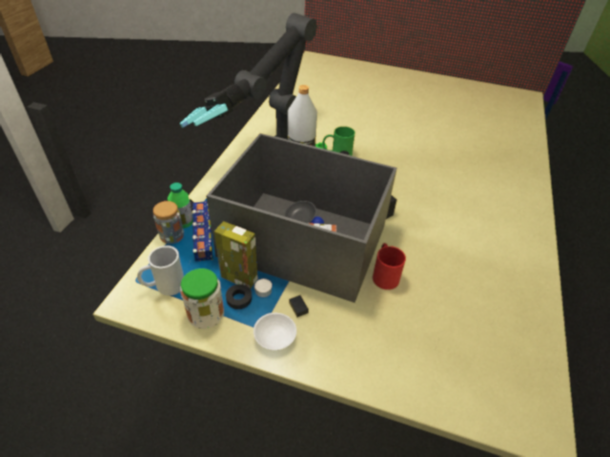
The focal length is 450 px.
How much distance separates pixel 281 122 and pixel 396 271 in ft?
2.224

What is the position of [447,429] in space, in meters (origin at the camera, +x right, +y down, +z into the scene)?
(0.292, 0.413, 0.927)

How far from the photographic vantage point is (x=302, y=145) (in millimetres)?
1251

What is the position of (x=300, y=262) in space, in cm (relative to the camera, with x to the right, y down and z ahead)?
(-1.1, 8.4, 111.9)

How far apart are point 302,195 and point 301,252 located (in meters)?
0.324

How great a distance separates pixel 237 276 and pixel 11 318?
156.9 centimetres

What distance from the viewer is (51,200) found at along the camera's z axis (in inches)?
94.40

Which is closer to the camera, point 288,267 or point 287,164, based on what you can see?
point 288,267

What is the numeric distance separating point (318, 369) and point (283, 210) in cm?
52.9

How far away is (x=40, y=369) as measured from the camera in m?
1.938

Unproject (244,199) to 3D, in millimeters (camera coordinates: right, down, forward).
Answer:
(-174, -84, 1300)

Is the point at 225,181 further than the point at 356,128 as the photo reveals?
No

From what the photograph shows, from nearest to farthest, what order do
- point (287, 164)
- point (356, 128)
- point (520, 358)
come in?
point (520, 358), point (287, 164), point (356, 128)

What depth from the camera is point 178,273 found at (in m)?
1.114

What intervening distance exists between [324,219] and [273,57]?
1.677ft

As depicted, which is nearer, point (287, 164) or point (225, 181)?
point (225, 181)

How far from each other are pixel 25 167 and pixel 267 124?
4.312 feet

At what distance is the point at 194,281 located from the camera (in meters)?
1.016

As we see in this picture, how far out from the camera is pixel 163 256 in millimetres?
1136

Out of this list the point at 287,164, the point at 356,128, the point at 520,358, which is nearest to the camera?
the point at 520,358

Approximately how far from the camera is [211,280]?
40.13 inches

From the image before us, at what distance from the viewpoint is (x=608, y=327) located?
219.7cm

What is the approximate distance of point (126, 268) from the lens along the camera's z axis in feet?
7.709
